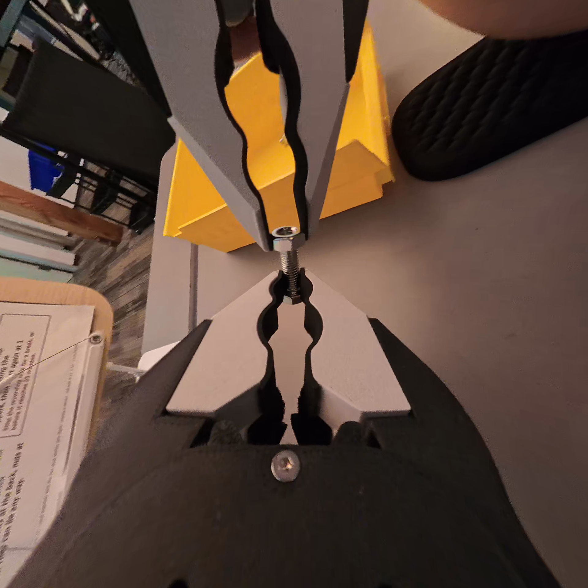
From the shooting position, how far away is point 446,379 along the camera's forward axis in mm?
210

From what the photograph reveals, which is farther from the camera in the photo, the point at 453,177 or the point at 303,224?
the point at 453,177

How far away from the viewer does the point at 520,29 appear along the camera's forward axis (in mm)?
189

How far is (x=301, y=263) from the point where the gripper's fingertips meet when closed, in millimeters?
177

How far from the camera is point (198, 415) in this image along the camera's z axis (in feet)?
0.209

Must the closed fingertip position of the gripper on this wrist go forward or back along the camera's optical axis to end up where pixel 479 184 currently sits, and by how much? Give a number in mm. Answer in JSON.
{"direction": "forward", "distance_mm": 78}

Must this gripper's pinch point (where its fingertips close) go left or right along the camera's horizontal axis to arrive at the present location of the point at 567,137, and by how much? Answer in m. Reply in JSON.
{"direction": "right", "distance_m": 0.225}

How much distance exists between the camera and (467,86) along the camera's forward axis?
239mm

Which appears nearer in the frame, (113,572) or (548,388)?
(113,572)

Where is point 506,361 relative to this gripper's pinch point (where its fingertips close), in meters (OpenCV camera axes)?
(0.165, 0.066, 0.038)

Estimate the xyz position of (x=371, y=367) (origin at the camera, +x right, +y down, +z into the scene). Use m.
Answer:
(0.024, 0.023, 0.075)

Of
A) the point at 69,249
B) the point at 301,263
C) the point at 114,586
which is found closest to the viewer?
the point at 114,586

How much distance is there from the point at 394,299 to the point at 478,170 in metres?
0.143

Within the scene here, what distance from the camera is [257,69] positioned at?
0.326 meters

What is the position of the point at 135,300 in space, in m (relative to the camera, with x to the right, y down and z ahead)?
(-1.396, 0.055, 2.177)

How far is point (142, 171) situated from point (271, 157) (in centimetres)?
59.0

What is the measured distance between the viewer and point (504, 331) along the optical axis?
7.72 inches

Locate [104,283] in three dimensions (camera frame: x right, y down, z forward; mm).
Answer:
(-2082, -116, 2707)

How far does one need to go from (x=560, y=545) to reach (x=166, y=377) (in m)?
0.260

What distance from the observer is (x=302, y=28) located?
8.3 cm

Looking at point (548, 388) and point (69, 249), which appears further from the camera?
point (69, 249)

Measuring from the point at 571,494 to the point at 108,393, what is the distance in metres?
2.685

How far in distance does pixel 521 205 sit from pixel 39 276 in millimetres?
4732

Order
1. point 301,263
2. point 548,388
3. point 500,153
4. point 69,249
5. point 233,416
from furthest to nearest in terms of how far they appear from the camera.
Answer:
point 69,249, point 301,263, point 500,153, point 548,388, point 233,416

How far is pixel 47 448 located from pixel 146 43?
36.1cm

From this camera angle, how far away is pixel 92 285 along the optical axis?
293.0 centimetres

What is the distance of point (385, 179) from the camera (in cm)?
24.7
